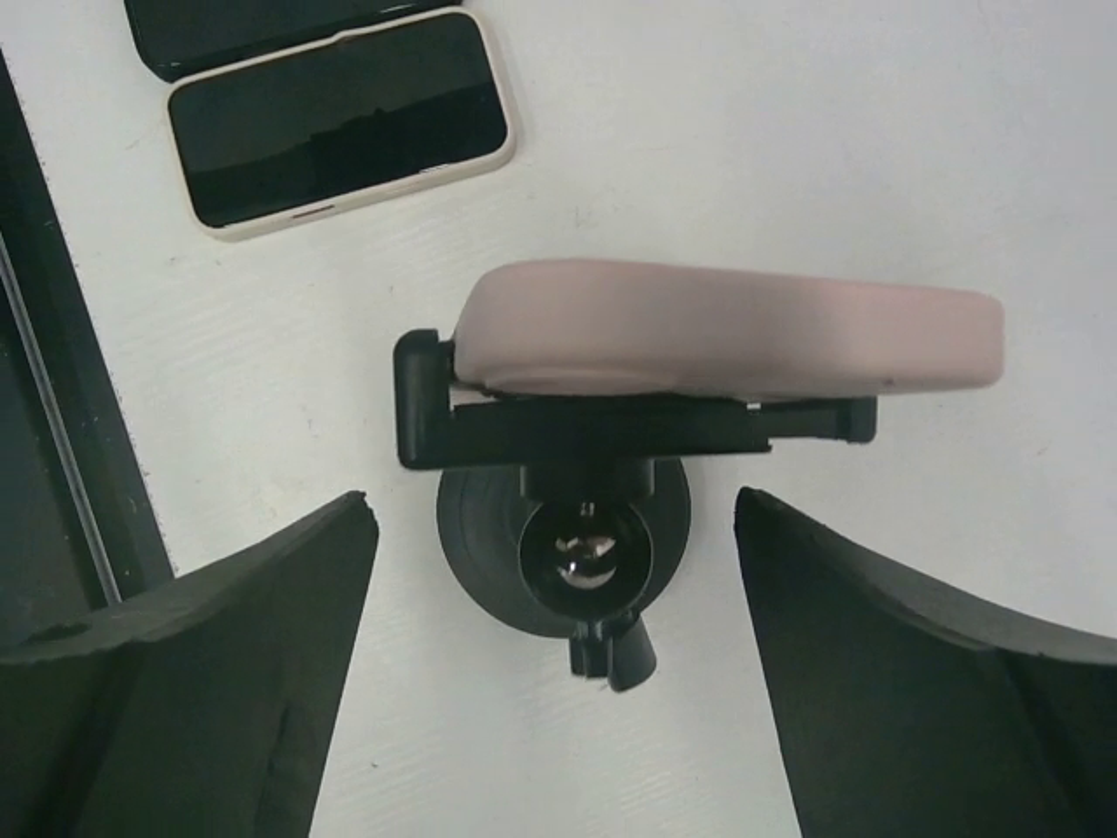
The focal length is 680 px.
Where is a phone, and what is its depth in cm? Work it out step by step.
Location: (358, 117)
Edge pixels: (180, 167), (501, 78)
Size in the image = √((501 − 180)² + (167 − 78)²) = 333 px
Physical size ≈ 15.0 cm
Depth = focal length × physical size ÷ size in the image = 680 × 15.0 ÷ 333 = 30.6 cm
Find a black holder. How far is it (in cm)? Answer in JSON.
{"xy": [498, 498], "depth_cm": 29.4}
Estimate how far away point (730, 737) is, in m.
0.306
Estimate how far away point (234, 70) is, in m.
0.304
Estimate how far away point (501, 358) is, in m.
0.082
